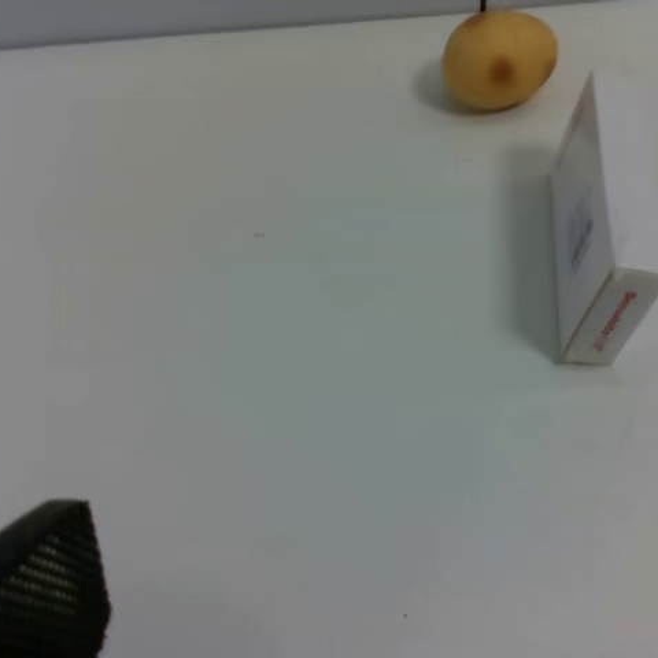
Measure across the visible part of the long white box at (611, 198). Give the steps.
Physical size ~ 13.2 cm
Opposite edges: (606, 75), (619, 352)
Apparent size = sqrt((619 - 606)**2 + (352 - 75)**2) = 277 px
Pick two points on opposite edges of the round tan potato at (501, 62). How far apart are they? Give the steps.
Physical size ~ 6.2 cm
Opposite edges: (444, 51), (552, 72)
Apparent size = sqrt((552 - 444)**2 + (72 - 51)**2) = 110 px
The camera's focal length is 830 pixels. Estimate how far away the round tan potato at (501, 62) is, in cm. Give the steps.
Depth = focal length * physical size / apparent size = 830 * 6.2 / 110 = 46.8 cm
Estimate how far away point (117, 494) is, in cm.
35.5
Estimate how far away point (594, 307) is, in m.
0.346
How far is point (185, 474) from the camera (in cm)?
35.9
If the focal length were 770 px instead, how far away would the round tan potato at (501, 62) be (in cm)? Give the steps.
Depth = focal length * physical size / apparent size = 770 * 6.2 / 110 = 43.4 cm
